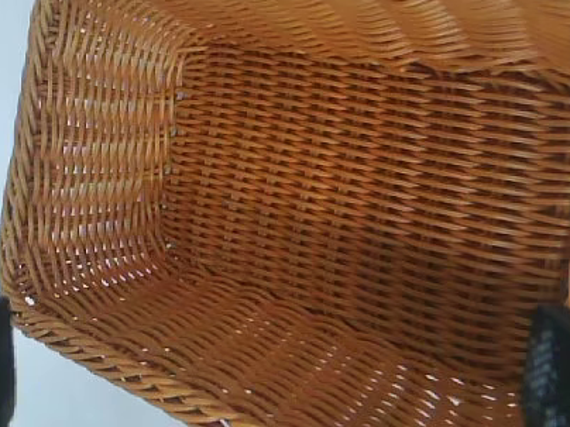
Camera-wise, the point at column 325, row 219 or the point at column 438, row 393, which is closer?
point at column 438, row 393
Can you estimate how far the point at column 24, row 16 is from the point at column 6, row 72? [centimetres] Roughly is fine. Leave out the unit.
4
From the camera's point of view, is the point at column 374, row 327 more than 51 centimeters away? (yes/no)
No
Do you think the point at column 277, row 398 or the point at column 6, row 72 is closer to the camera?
point at column 277, row 398
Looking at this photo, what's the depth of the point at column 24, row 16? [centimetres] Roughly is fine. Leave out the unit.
48
